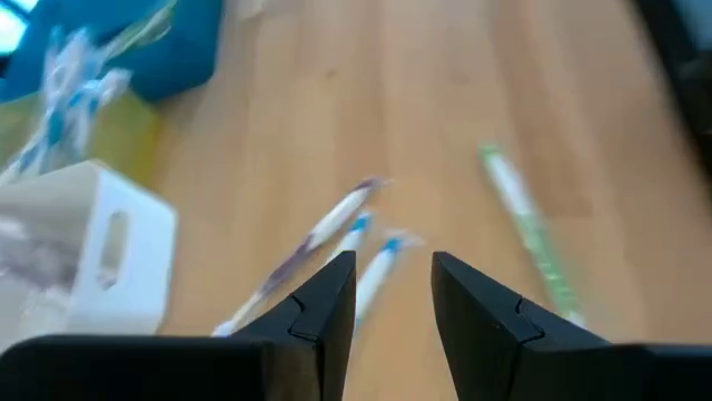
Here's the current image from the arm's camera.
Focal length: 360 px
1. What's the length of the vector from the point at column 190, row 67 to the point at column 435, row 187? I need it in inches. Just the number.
11.6
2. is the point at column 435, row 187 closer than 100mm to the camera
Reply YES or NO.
NO
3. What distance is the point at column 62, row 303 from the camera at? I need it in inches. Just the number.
11.3
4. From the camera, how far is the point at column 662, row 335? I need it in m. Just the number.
0.191
